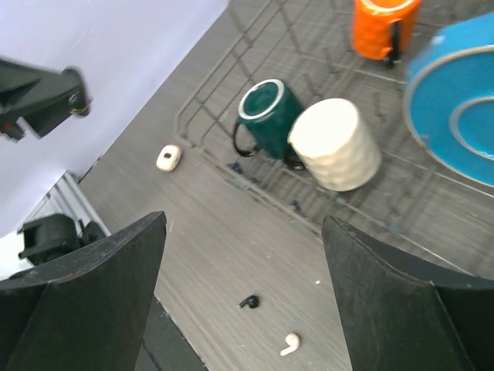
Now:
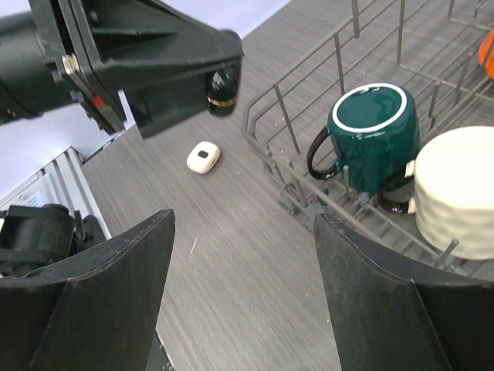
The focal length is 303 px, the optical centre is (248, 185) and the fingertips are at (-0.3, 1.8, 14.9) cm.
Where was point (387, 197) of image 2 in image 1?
[292, 160]
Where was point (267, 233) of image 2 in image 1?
[222, 205]
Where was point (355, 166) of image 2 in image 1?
[264, 142]
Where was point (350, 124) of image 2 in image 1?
[251, 113]
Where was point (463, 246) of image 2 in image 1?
[334, 182]
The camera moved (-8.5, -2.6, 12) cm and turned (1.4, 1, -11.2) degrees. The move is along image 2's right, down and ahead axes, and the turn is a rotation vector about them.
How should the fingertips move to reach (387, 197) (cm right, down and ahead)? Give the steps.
Same point in image 1: (292, 160)
Lens distortion: small
Corrected for the turn = (292, 160) rotated by (-1.4, -1, 11.2) degrees = (290, 176)
Parallax in x = 290 − 387 = -97 px
Pixels from centre = 290 − 248 = 42 px
Depth = (focal length × move right − pixels from centre × move ahead) ÷ parallax = (303 × (-8.5) − 42 × 12) ÷ (-97) = (-2575.5 − 504) ÷ (-97) = -3079.5 ÷ (-97) = 31.7 cm
Right of the camera = (x − centre x) × depth ÷ focal length = (387 − 248) × 31.7 ÷ 303 = 14.5 cm
Down from the camera = (y − centre y) × depth ÷ focal length = (197 − 185) × 31.7 ÷ 303 = 1.3 cm
From the fingertips = (right, down, depth) − fingertips = (14.5, 1.3, 31.7) − (-0.3, 1.8, 14.9) = (14.8, -0.5, 16.8) cm
Is that point where the fingertips would close? no
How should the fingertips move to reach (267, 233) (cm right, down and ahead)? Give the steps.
Same point in image 1: (222, 205)
Lens distortion: small
Corrected for the turn = (222, 205) rotated by (-1.4, -1, 11.2) degrees = (213, 206)
Parallax in x = 213 − 267 = -54 px
Pixels from centre = 213 − 248 = -35 px
Depth = (focal length × move right − pixels from centre × move ahead) ÷ parallax = (303 × (-8.5) − (-35) × 12) ÷ (-54) = (-2575.5 − (-420)) ÷ (-54) = -2155.5 ÷ (-54) = 39.9 cm
Right of the camera = (x − centre x) × depth ÷ focal length = (267 − 248) × 39.9 ÷ 303 = 2.5 cm
Down from the camera = (y − centre y) × depth ÷ focal length = (233 − 185) × 39.9 ÷ 303 = 6.3 cm
From the fingertips = (right, down, depth) − fingertips = (2.5, 6.3, 39.9) − (-0.3, 1.8, 14.9) = (2.8, 4.5, 25.0) cm
Is that point where the fingertips would close? no
